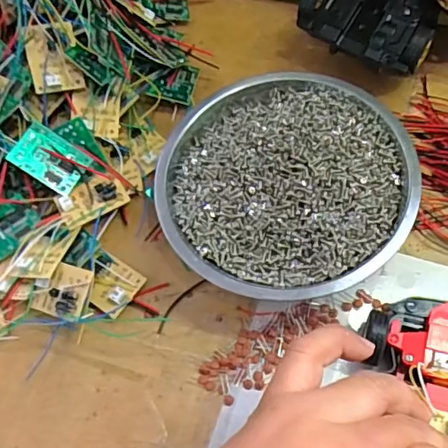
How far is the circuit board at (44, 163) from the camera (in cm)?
32.3
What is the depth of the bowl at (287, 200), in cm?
31.4
